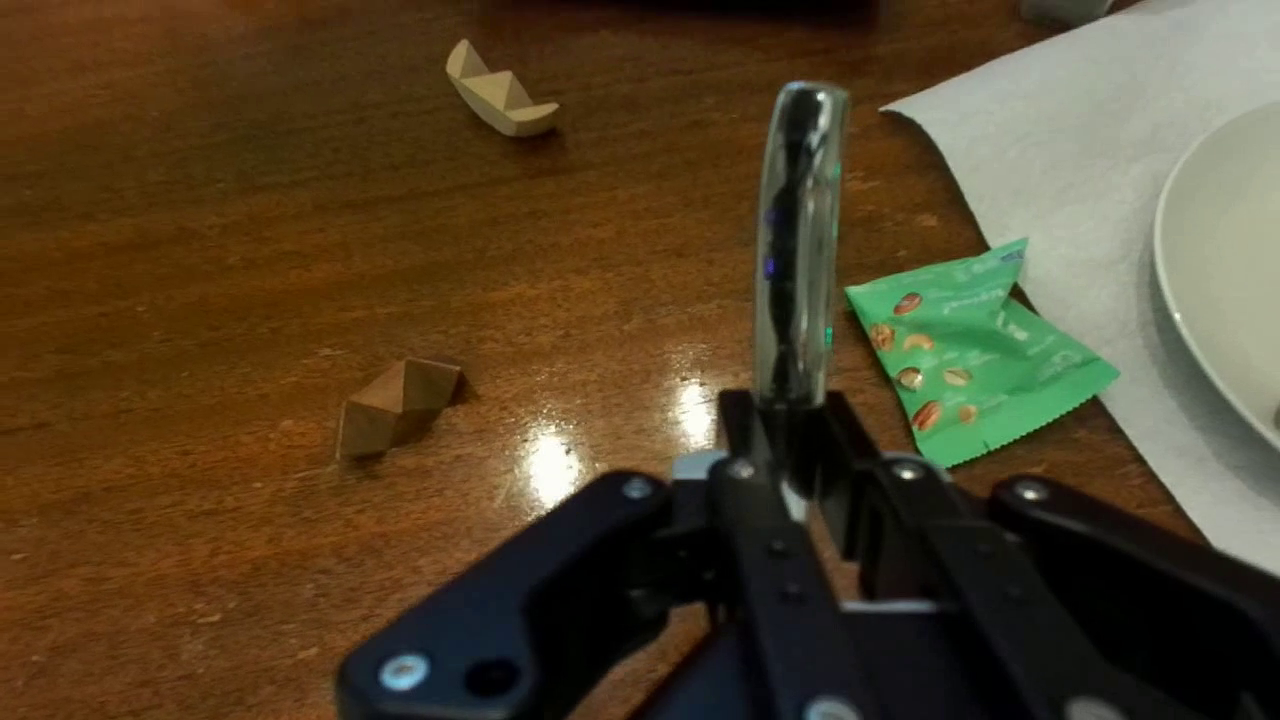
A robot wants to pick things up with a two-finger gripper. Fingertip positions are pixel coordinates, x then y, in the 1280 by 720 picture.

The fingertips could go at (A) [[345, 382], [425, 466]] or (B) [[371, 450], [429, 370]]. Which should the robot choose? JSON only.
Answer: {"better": "A", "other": "finger_hits_object"}

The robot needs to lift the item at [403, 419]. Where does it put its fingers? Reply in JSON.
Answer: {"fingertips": [[366, 371], [425, 458]]}

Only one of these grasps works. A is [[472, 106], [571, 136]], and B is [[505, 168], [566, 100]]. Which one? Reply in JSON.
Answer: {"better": "B", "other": "finger_hits_object"}

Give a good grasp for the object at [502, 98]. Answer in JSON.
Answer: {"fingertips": [[473, 132], [532, 84]]}

